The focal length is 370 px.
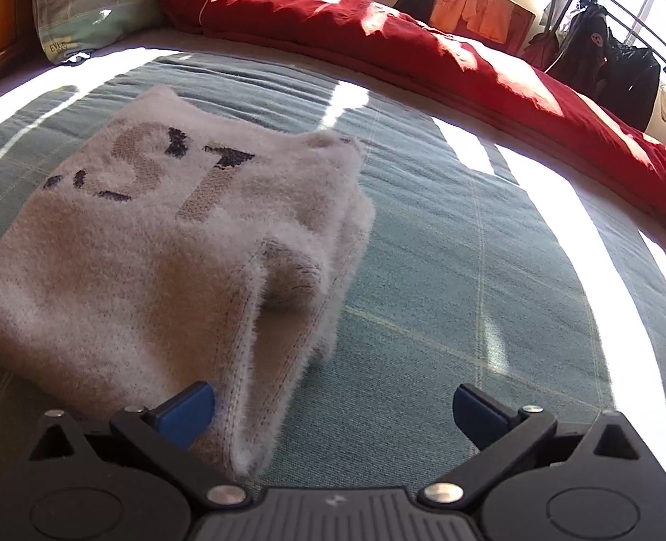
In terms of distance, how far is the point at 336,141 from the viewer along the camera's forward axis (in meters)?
0.300

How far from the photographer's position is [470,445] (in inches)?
8.85

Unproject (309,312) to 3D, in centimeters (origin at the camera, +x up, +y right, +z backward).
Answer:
(-2.2, -1.3, -19.4)

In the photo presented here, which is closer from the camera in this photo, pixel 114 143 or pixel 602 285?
pixel 114 143

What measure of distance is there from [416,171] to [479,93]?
1.358ft

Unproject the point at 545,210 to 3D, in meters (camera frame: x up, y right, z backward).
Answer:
(0.105, 0.347, -0.527)

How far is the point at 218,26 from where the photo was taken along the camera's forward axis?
727 mm

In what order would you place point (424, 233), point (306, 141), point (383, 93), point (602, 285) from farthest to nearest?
point (383, 93) > point (602, 285) > point (424, 233) > point (306, 141)

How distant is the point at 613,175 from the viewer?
29.01 inches

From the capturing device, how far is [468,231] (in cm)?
40.4

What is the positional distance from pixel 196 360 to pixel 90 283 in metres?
0.073

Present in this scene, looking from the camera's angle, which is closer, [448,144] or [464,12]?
[448,144]

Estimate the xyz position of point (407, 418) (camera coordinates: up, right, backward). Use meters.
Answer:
(-0.098, 0.050, -0.229)

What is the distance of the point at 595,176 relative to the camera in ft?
2.450

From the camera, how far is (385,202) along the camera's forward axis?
0.394 meters

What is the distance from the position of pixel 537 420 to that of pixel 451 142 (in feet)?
1.941

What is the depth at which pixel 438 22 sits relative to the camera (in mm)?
1435

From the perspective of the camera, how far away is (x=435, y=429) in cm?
22.8

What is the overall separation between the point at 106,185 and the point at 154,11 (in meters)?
0.892

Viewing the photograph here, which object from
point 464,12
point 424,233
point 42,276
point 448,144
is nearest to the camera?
point 42,276

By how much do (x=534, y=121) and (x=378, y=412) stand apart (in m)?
0.785

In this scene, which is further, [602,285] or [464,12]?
[464,12]

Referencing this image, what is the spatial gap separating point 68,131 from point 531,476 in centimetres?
52.4
